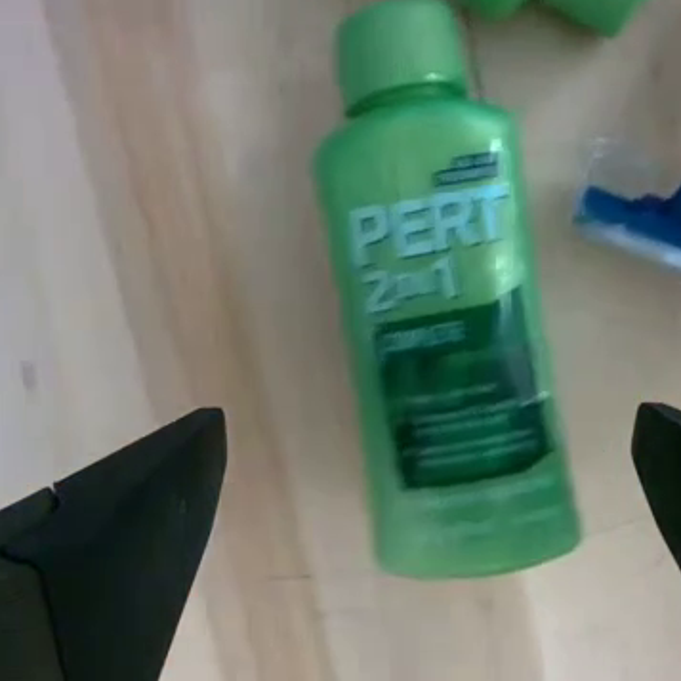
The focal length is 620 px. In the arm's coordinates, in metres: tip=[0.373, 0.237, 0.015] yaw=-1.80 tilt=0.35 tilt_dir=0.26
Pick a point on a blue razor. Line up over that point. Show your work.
Blue razor: pixel (676, 229)
Going straight down, the gripper lands at: (446, 444)
Error right in the picture ≈ 0.040 m
Error up in the picture ≈ 0.038 m
Picture right, in the arm's axes = (cos(yaw), sin(yaw)) = (cos(-1.80), sin(-1.80)) = (-0.227, -0.974)
Picture up, in the arm's axes = (-sin(yaw), cos(yaw)) = (0.974, -0.227)
Move = error right * picture right + error up * picture up = 0.040 * (-0.227, -0.974) + 0.038 * (0.974, -0.227) = (0.028, -0.048) m
New position = tip + move = (0.373, 0.237) + (0.028, -0.048) = (0.401, 0.189) m
Length of the move = sqrt(0.028^2 + (-0.048)^2) = 0.056 m
Lined up to begin with (within 0.02 m)? 0.056 >= 0.02, so no
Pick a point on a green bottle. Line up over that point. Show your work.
Green bottle: pixel (420, 184)
Going straight down, the gripper lands at: (446, 444)
Error right in the picture ≈ -0.004 m
Error up in the picture ≈ 0.043 m
Picture right, in the arm's axes = (cos(yaw), sin(yaw)) = (cos(-1.80), sin(-1.80)) = (-0.227, -0.974)
Picture up, in the arm's axes = (-sin(yaw), cos(yaw)) = (0.974, -0.227)
Move = error right * picture right + error up * picture up = -0.004 * (-0.227, -0.974) + 0.043 * (0.974, -0.227) = (0.043, -0.006) m
New position = tip + move = (0.373, 0.237) + (0.043, -0.006) = (0.416, 0.231) m
Length of the move = sqrt(0.043^2 + (-0.006)^2) = 0.043 m
Lined up to begin with (within 0.02 m)? 0.043 >= 0.02, so no
